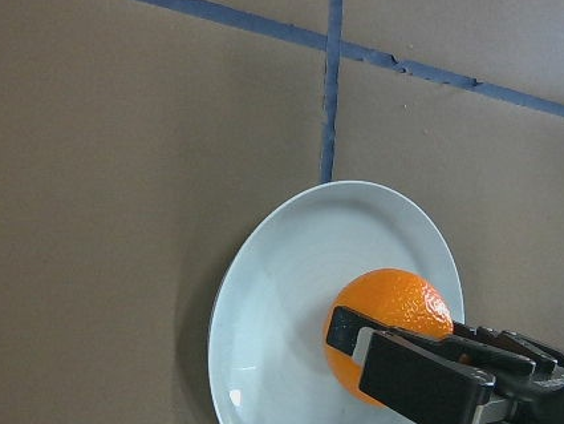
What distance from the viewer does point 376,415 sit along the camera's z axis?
39.6cm

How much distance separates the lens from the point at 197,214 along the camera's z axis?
0.34m

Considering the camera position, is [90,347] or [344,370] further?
[344,370]

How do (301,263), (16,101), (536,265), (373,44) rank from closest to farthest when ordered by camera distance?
(16,101)
(301,263)
(373,44)
(536,265)

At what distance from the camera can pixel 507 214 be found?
18.47 inches

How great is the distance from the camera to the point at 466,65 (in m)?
0.45

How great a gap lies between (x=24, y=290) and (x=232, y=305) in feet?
0.34

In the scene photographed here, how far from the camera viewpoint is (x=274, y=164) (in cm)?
36.2

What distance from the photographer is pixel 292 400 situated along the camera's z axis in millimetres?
363

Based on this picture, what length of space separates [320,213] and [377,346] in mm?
103

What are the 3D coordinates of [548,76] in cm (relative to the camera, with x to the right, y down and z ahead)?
(21.9, -11.2, 49.6)

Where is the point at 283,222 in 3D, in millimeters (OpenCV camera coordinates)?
(1, 6, 352)

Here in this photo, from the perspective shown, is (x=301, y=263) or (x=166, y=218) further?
(x=301, y=263)

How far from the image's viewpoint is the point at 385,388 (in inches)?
11.25

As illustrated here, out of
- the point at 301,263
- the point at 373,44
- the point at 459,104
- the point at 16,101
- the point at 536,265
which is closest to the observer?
the point at 16,101

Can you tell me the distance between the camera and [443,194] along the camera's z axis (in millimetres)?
433

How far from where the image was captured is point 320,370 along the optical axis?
0.37 metres

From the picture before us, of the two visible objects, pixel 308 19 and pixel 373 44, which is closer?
pixel 308 19

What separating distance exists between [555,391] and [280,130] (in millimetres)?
203

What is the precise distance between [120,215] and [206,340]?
0.269 feet

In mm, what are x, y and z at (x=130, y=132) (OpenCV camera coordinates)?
(-76, -40, 320)

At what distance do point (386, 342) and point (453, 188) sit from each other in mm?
185
